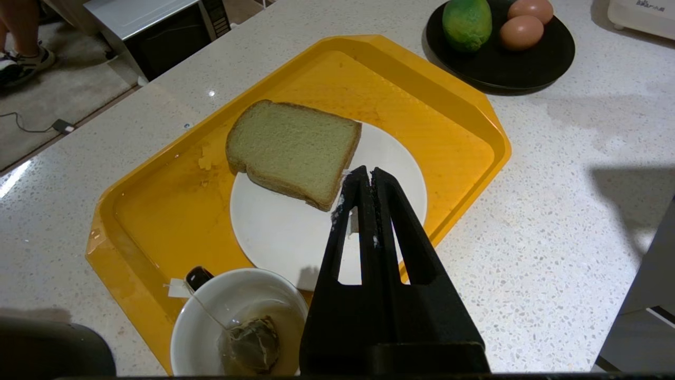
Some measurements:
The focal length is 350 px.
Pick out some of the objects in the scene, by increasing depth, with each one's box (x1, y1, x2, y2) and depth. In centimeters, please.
white mug: [170, 268, 308, 376], 23.5 cm
tea bag: [223, 316, 279, 374], 27.1 cm
white plate: [230, 123, 427, 290], 34.7 cm
yellow tray: [86, 35, 510, 373], 37.1 cm
bread slice: [226, 100, 362, 211], 37.5 cm
green avocado: [442, 0, 492, 52], 43.6 cm
brown egg: [500, 15, 544, 51], 45.4 cm
black plate: [426, 0, 575, 93], 46.5 cm
microwave oven: [84, 0, 230, 83], 144.2 cm

